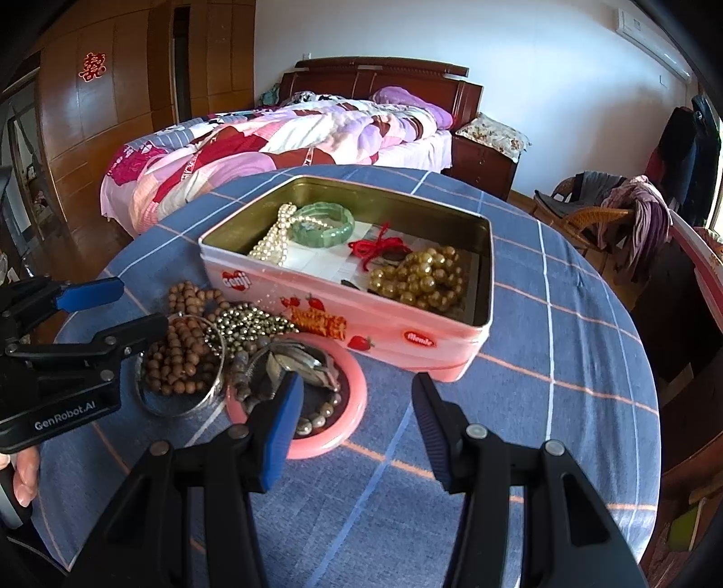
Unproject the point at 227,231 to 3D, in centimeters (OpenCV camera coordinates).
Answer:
(-9.8, -6.0, 19.5)

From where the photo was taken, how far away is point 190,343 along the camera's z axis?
0.464 feet

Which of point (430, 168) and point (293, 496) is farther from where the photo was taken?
point (430, 168)

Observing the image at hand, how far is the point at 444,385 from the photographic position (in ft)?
0.51

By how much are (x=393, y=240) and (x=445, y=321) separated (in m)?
0.13

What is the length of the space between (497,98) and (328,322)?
2.48 metres

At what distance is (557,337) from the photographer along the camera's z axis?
0.590 feet

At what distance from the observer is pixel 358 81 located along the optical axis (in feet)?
6.10

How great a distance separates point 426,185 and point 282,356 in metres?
0.33

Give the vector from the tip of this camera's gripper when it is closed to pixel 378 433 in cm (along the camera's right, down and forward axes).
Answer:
(1.2, 2.7, 0.2)

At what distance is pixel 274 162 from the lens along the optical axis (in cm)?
59.3

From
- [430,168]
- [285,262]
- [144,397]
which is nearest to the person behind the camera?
[144,397]

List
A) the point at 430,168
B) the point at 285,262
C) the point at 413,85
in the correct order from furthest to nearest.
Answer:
the point at 413,85, the point at 430,168, the point at 285,262

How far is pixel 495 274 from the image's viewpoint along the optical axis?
0.764 ft

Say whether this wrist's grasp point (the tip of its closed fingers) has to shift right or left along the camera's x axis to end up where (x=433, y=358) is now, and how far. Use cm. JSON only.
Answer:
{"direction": "right", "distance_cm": 4.3}

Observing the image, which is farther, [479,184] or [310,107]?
[479,184]

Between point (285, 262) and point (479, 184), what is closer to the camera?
point (285, 262)

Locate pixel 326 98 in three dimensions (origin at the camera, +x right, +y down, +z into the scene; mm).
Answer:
(-212, -1698, 1766)

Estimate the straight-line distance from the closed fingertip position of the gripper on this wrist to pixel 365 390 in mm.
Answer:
18

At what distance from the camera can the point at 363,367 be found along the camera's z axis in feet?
0.53

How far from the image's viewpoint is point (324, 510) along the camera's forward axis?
0.10 m

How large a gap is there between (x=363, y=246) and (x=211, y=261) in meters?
0.12

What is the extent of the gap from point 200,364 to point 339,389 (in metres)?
0.08

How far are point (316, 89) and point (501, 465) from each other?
298.4 centimetres

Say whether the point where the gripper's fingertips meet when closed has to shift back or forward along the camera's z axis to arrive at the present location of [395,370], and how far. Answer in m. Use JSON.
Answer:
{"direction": "forward", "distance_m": 0.031}

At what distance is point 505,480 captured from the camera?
52 mm

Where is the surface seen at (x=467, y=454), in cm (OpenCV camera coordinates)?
(3.4, 4.3, 6.8)
